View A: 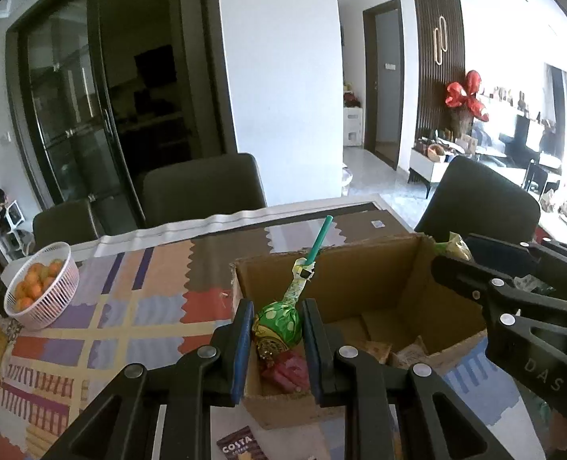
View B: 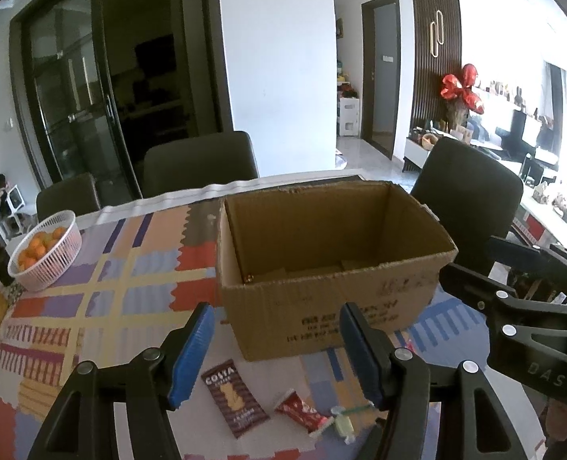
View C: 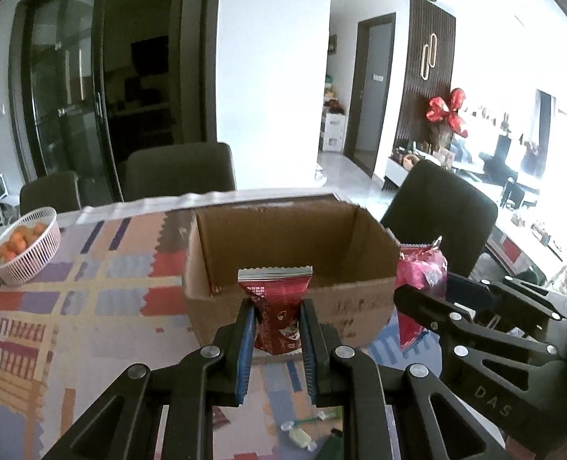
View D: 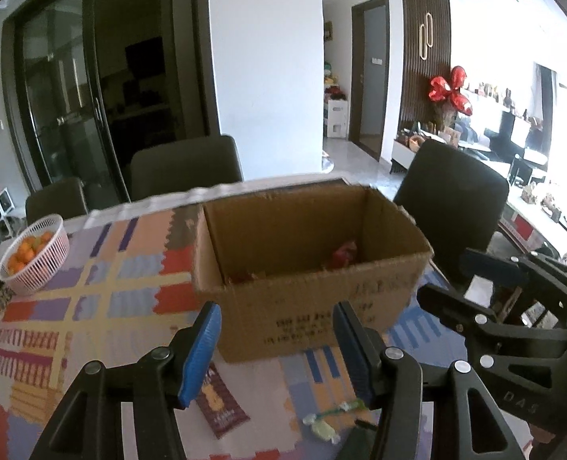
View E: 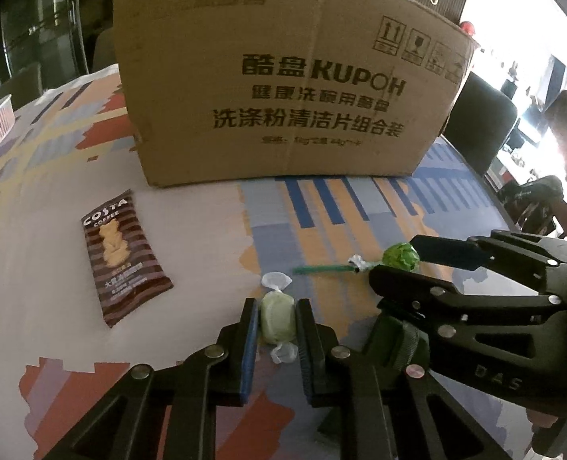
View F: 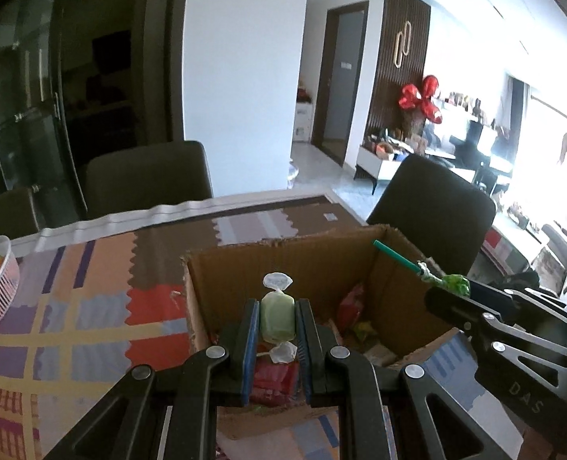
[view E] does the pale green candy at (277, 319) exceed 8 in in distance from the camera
No

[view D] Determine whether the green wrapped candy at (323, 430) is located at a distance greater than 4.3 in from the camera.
Yes

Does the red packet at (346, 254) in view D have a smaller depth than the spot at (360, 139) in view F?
Yes

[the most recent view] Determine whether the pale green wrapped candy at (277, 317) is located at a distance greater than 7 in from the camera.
No

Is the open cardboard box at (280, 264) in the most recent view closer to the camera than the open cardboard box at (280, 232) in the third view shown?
Yes

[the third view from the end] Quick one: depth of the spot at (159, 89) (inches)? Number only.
95.9

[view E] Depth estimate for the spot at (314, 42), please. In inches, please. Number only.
3.9

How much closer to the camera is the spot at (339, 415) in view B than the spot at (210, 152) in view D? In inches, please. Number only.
20.5

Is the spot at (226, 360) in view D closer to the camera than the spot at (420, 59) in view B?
Yes

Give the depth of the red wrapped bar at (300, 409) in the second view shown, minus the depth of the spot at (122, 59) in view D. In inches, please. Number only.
-72.1

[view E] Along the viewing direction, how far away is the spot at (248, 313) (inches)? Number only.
3.9

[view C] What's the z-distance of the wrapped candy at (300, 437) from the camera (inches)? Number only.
7.9

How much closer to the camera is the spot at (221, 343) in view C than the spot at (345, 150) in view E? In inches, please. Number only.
3.6

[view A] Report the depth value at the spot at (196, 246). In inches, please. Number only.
20.6

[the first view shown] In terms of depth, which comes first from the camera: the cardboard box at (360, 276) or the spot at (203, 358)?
spot at (203, 358)

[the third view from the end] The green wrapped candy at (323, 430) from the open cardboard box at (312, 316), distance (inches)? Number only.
5.3

